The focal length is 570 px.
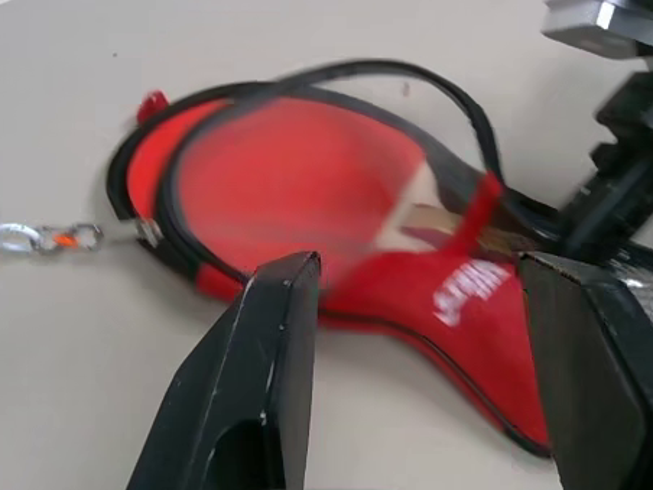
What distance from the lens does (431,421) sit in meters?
0.229

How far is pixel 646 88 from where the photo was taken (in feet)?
0.725

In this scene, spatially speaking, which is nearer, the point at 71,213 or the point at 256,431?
the point at 256,431

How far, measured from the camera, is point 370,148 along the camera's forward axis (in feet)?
1.046

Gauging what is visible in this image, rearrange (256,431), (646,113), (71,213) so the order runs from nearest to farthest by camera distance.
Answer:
(256,431), (646,113), (71,213)

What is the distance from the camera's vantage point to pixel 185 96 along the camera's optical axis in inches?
12.86

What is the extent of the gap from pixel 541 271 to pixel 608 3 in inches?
5.96

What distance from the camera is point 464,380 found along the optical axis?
0.754ft

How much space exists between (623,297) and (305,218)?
0.215m

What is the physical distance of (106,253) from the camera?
26.8cm

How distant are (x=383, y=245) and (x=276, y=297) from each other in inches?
7.86

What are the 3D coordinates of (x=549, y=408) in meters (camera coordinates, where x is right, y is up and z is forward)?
(0.034, -0.025, 0.085)

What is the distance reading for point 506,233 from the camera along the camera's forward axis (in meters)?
0.252

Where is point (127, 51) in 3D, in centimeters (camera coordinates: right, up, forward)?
(-13.1, 12.9, 38.1)

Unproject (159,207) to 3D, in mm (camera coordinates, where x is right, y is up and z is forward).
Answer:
(-76, 17, 267)

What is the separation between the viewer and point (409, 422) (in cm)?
22.8

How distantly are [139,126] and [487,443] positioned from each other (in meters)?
0.233

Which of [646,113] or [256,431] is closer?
[256,431]

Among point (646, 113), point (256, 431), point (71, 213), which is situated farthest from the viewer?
point (71, 213)

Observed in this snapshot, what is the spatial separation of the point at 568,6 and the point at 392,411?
0.176 metres

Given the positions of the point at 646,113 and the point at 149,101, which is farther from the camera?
the point at 149,101

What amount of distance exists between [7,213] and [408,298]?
7.66 inches

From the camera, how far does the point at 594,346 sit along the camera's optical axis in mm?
70
